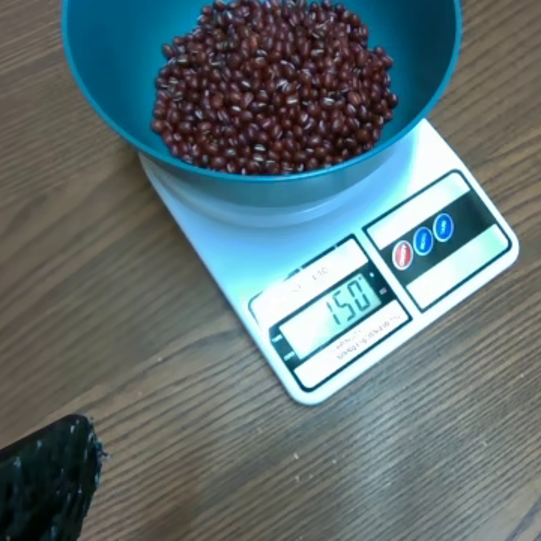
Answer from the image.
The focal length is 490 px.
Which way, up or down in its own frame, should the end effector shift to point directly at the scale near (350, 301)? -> down
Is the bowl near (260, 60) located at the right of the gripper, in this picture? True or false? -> false
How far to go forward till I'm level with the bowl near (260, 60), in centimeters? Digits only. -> 19.1
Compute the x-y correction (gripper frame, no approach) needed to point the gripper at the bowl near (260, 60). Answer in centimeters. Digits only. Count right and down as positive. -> -3.7, -6.0
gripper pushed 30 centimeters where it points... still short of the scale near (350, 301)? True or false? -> false
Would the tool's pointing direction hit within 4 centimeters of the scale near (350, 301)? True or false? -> false
